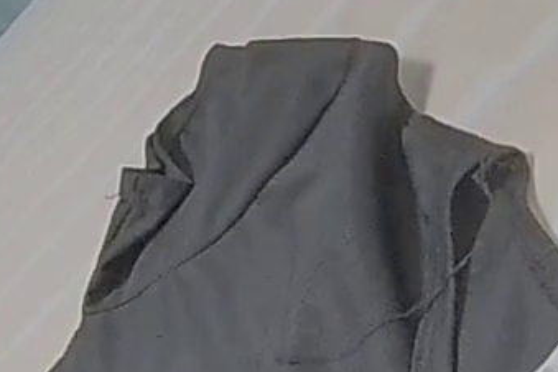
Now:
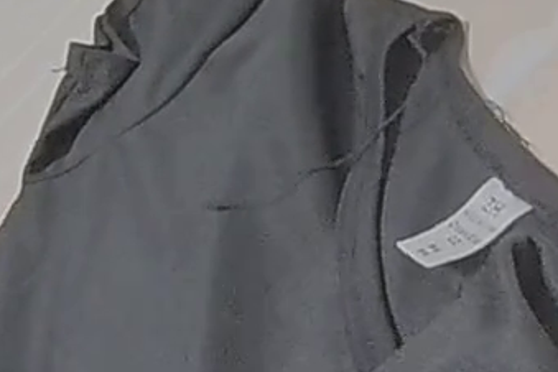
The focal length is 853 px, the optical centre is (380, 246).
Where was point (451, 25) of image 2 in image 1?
[516, 160]
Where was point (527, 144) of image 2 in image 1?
out of view
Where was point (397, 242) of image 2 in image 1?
out of view
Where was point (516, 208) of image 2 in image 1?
out of view
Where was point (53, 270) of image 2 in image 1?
out of view
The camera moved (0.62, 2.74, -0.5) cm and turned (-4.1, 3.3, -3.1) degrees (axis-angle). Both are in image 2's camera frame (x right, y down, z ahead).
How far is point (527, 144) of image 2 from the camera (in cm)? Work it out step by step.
In image 1: out of view, so can't triangulate
Depth by eye ~ 22.8 cm
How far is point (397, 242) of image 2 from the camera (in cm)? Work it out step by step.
In image 1: out of view, so can't triangulate
Depth by eye ~ 23.2 cm
